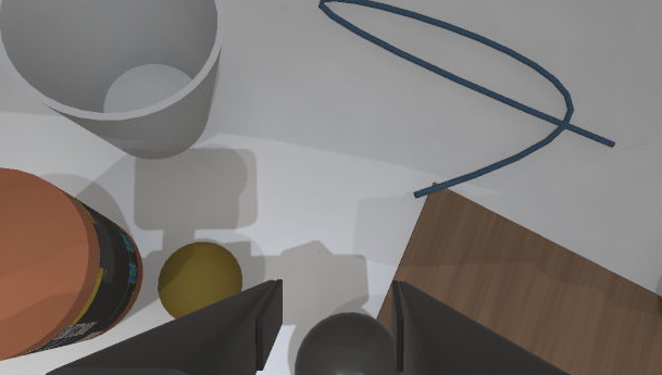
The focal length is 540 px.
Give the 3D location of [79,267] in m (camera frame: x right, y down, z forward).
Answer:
(-0.089, 0.028, 0.199)

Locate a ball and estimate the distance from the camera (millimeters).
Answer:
[198, 277], 272 millimeters

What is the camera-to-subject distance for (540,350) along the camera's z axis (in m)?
0.332

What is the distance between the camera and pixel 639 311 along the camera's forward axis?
347mm

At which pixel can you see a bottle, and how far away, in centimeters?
(8, 269), 17.6 centimeters

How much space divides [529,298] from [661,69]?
0.210 meters

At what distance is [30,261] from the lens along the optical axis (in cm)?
18.2

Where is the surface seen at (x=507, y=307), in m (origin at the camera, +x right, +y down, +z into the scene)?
(0.110, 0.074, 0.334)

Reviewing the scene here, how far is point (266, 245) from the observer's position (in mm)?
322

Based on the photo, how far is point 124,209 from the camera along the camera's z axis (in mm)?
315

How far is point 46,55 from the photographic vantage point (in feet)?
0.827

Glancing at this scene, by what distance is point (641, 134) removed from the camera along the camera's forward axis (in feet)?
1.240

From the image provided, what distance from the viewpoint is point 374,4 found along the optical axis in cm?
36.2
